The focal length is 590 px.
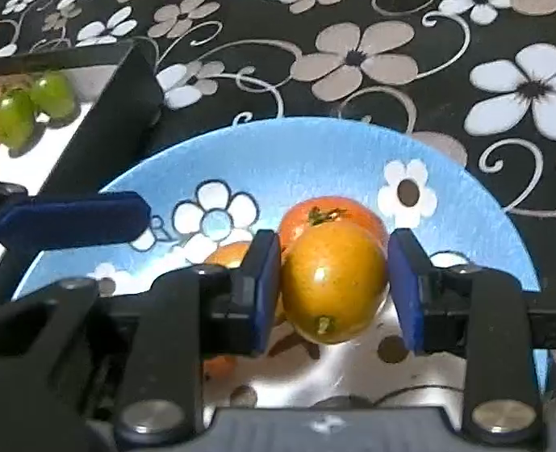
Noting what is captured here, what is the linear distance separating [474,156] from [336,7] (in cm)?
15.4

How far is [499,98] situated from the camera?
26.6 centimetres

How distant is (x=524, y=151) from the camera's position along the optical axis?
0.244 m

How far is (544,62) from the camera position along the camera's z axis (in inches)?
10.62

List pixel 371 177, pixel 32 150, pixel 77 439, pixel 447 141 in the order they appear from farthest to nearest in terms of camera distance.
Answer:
pixel 32 150, pixel 447 141, pixel 371 177, pixel 77 439

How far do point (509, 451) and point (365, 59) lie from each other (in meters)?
0.285

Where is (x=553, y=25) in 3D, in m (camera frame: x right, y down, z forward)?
(0.147, -0.103, 0.283)

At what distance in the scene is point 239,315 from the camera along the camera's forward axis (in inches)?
3.97

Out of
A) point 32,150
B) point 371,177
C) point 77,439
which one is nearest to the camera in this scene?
point 77,439

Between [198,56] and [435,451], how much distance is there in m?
0.338

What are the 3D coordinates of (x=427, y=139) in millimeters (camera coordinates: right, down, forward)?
(68, -39, 266)

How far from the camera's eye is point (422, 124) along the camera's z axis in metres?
0.273

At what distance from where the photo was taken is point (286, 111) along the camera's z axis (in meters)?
0.308

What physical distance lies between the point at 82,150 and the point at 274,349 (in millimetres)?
138

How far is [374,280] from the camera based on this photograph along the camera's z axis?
13.6 centimetres

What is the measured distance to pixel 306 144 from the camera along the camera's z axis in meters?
0.248

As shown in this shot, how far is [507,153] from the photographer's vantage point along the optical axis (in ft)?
0.809

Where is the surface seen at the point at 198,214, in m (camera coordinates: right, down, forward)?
(-0.035, -0.005, 0.265)

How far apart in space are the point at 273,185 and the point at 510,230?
0.355ft

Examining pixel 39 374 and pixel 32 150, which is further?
pixel 32 150

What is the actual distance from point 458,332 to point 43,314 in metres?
0.067

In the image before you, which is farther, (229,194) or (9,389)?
(229,194)

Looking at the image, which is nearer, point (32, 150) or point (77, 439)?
point (77, 439)
